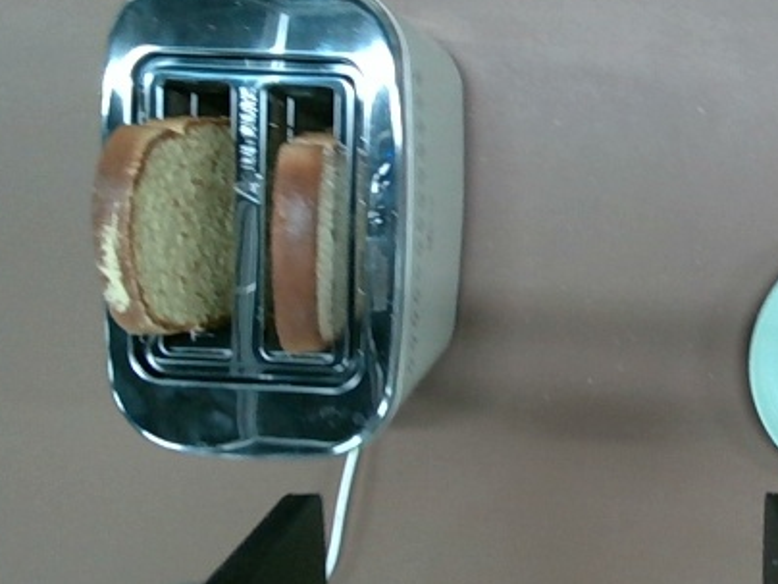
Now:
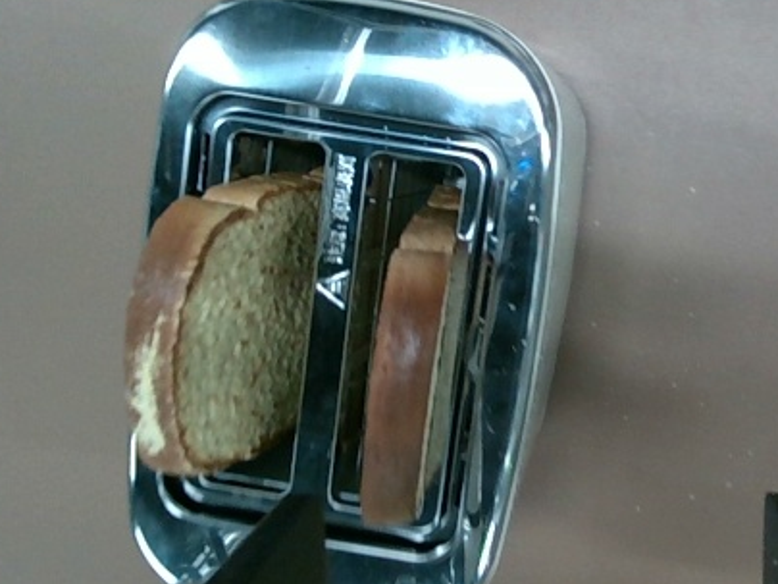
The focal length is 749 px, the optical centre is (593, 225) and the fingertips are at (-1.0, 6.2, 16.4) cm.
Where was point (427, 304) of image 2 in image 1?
[309, 176]
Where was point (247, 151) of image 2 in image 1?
[176, 102]
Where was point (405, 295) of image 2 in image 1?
[292, 170]
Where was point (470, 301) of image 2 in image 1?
[353, 189]
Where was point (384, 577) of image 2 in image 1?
[310, 409]
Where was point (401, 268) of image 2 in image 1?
[288, 153]
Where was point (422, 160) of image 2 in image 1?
[308, 90]
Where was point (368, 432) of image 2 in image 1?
[276, 277]
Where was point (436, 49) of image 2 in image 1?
[305, 3]
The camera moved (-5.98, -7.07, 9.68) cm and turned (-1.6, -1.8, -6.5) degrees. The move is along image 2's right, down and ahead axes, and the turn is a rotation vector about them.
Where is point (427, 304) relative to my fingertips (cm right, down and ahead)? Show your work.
Match in image 1: (309, 176)
Lens distortion: small
Without the rotation = (309, 176) rotated by (1.6, 1.8, 6.5) degrees = (343, 125)
Disparity in y = 125 - 304 = -179 px
Pixels from centre = 125 - 225 = -100 px
Depth = (focal length * move down - pixels from centre * move ahead) / disparity = (749 * (-7.07) - (-100) * 9.68) / (-179) = (-5295.43 - (-968)) / (-179) = -4327.43 / (-179) = 24.2 cm
Right of the camera = (x - centre x) * depth / focal length = (427 - 593) * 24.2 / 749 = -5.4 cm
Down from the camera = (y - centre y) * depth / focal length = (304 - 225) * 24.2 / 749 = 2.6 cm
From the fingertips = (right, down, depth) - fingertips = (-5.4, 2.6, 24.2) - (-1.0, 6.2, 16.4) = (-4.4, -3.6, 7.8) cm
Between the fingers? no
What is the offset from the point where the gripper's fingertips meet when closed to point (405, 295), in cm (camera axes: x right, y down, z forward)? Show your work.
Match in image 1: (292, 170)
Lens distortion: small
Without the rotation = (292, 170) rotated by (1.6, 1.8, 6.5) degrees = (327, 118)
Disparity in y = 118 - 295 = -177 px
Pixels from centre = 118 - 225 = -107 px
Depth = (focal length * move down - pixels from centre * move ahead) / disparity = (749 * (-7.07) - (-107) * 9.68) / (-177) = (-5295.43 - (-1035.76)) / (-177) = -4259.67 / (-177) = 24.1 cm
Right of the camera = (x - centre x) * depth / focal length = (405 - 593) * 24.1 / 749 = -6.0 cm
Down from the camera = (y - centre y) * depth / focal length = (295 - 225) * 24.1 / 749 = 2.3 cm
From the fingertips = (right, down, depth) - fingertips = (-6.0, 2.3, 24.1) - (-1.0, 6.2, 16.4) = (-5.0, -3.9, 7.7) cm
Between the fingers? no
